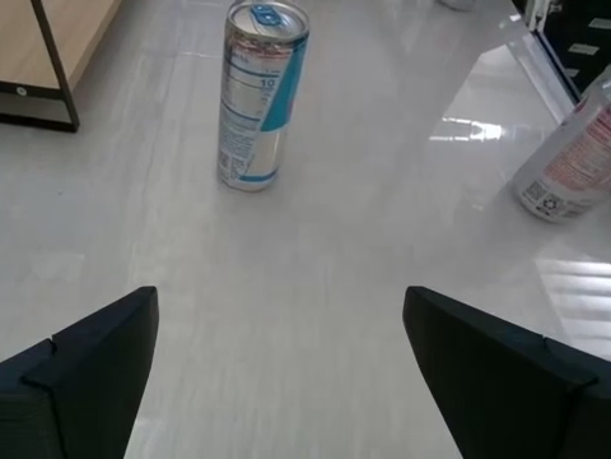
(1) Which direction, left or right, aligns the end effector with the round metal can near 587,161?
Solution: Pretty sure it's right.
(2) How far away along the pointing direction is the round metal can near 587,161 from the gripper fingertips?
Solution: Close to 0.235 metres.
